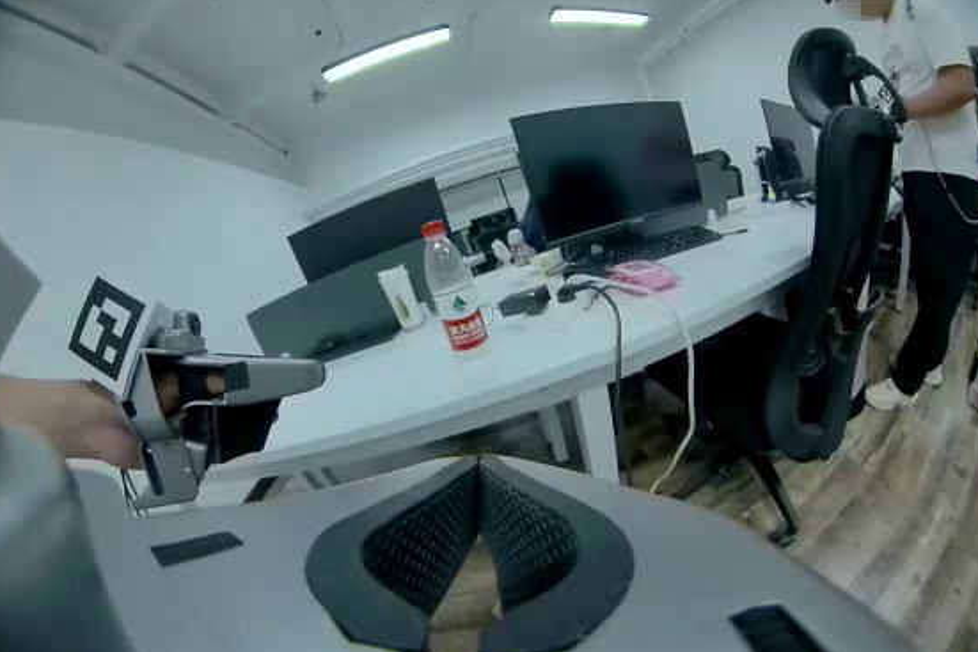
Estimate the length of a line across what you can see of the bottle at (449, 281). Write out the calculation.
Actual size: about 20.5 cm
Opposite edges: (430, 222), (474, 355)
Size in the image = sqrt((474 - 430)^2 + (355 - 222)^2) = 140 px
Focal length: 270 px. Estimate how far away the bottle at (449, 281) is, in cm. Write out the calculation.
Depth = focal length * actual size / size in the image = 270 * 20.5 / 140 = 39.5 cm
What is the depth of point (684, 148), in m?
0.680
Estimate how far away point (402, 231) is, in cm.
93.9
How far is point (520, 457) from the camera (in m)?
1.153
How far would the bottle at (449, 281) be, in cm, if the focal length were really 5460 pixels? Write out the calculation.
Depth = focal length * actual size / size in the image = 5460 * 20.5 / 140 = 799.5 cm
